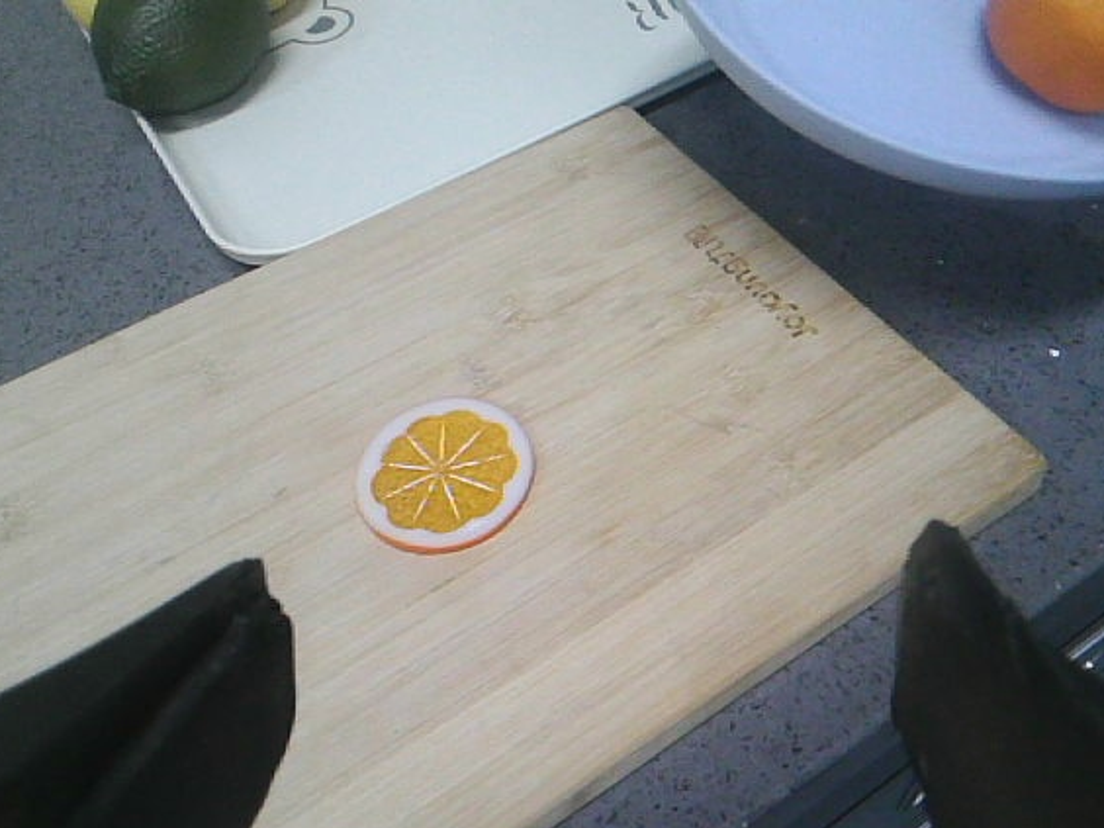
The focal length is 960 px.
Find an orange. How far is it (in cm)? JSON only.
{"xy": [447, 468], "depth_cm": 30.6}
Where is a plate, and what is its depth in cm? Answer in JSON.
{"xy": [895, 83], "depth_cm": 33.8}
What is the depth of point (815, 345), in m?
0.331
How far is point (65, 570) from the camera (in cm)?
29.6
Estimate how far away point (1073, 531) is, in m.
0.298
